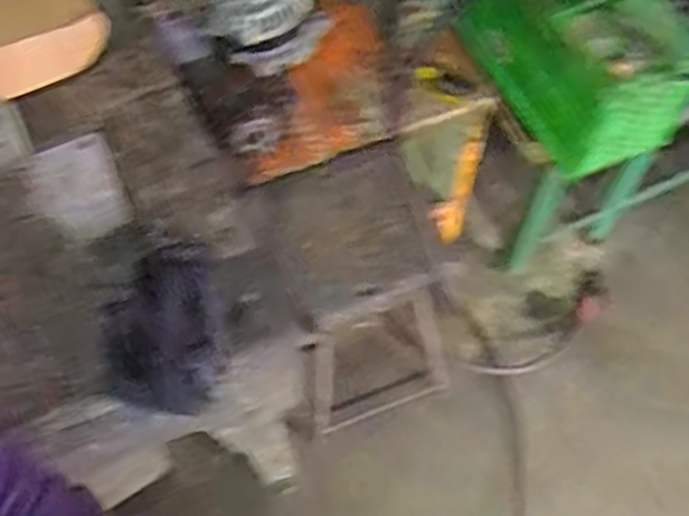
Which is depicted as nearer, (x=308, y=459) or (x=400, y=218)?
(x=400, y=218)

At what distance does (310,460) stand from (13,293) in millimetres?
642

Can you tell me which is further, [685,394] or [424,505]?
[685,394]

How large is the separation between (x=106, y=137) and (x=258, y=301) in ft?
1.119

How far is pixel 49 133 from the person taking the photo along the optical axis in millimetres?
1060

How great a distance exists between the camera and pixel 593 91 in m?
1.084

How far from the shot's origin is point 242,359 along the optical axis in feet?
2.878

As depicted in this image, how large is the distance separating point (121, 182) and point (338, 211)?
306 millimetres

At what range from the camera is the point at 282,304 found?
3.206 feet

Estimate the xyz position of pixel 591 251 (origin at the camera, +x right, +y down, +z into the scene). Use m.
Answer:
(0.500, -0.012, 1.573)

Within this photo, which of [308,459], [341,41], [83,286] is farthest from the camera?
[308,459]

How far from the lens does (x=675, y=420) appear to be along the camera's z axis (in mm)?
1430

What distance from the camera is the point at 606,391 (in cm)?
144.3

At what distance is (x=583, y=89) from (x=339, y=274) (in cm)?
43.8

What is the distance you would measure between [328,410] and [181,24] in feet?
2.379

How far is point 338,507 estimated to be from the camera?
1.325m

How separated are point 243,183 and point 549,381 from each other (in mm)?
718

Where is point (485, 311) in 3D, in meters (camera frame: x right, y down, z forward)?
(0.291, 0.110, 1.587)

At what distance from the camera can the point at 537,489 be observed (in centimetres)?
133.4

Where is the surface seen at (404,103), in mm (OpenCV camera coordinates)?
(94, -244, 1205)

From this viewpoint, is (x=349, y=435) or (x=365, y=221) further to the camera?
(x=349, y=435)

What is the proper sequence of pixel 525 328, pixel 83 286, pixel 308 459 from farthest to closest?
pixel 525 328 > pixel 308 459 > pixel 83 286

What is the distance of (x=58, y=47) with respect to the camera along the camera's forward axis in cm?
108.1
